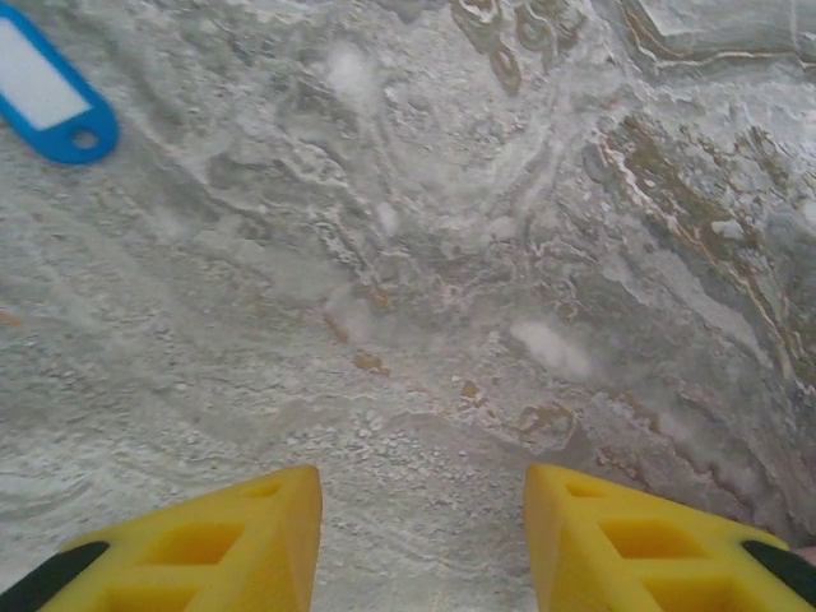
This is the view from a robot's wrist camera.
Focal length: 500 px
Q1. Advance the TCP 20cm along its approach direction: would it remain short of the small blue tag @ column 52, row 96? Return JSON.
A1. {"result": false}

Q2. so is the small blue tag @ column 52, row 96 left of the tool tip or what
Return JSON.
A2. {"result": true}

